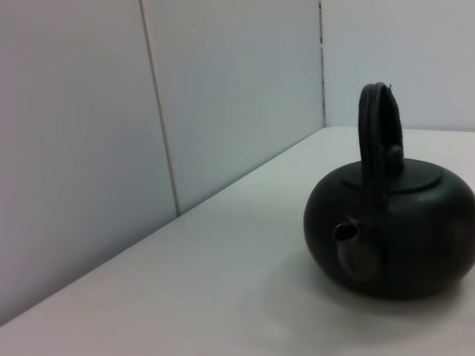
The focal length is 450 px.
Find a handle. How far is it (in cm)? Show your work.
Location: (384, 153)
Edge pixels: (377, 83), (384, 196)
Size in pixels = √((384 − 377)² + (196 − 83)²) = 113 px
Actual size ≈ 8.2 cm
Distance = focal length × actual size / size in pixels = 450 × 8.2 / 113 = 32.7 cm
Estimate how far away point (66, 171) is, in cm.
41.3
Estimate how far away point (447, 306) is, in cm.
33.0
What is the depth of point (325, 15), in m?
0.753
